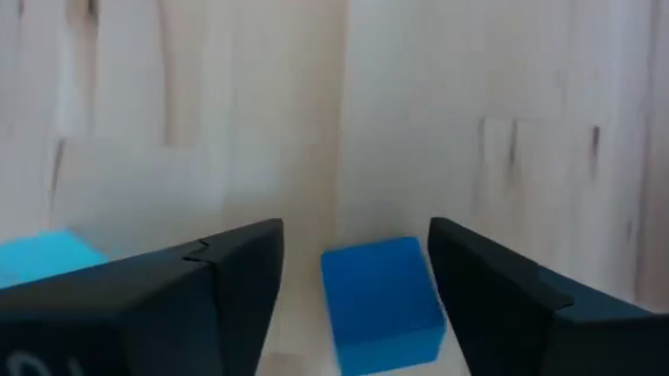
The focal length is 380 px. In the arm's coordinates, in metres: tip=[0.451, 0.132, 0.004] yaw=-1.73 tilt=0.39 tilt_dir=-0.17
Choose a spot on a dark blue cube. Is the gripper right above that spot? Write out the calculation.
Dark blue cube: at (381, 301)
Going straight down, the gripper lands at: (353, 233)
Gap right in the picture ~ 0.007 m
Gap up in the picture ~ -0.017 m
Picture right, in the arm's axes = (cos(yaw), sin(yaw)) = (cos(-1.73), sin(-1.73)) = (-0.159, -0.987)
Picture up, in the arm's axes = (-sin(yaw), cos(yaw)) = (0.987, -0.159)
Move = gap right * picture right + gap up * picture up = 0.007 * (-0.159, -0.987) + (-0.017) * (0.987, -0.159) = (-0.018, -0.004) m
New position = tip + move = (0.451, 0.132) + (-0.018, -0.004) = (0.433, 0.128) m
Distance to move = sqrt((-0.018)**2 + (-0.004)**2) = 0.018 m
Lined up (within 0.02 m)? 0.018 < 0.02, so yes
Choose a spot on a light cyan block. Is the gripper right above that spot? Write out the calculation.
Light cyan block: at (27, 262)
Going straight down, the gripper lands at: (353, 233)
Gap right in the picture ~ -0.080 m
Gap up in the picture ~ -0.004 m
Picture right, in the arm's axes = (cos(yaw), sin(yaw)) = (cos(-1.73), sin(-1.73)) = (-0.159, -0.987)
Picture up, in the arm's axes = (-sin(yaw), cos(yaw)) = (0.987, -0.159)
Move = gap right * picture right + gap up * picture up = -0.080 * (-0.159, -0.987) + (-0.004) * (0.987, -0.159) = (0.009, 0.080) m
New position = tip + move = (0.451, 0.132) + (0.009, 0.080) = (0.460, 0.212) m
Distance to move = sqrt(0.009**2 + 0.080**2) = 0.081 m
Lined up (within 0.02 m)? 0.081 >= 0.02, so no
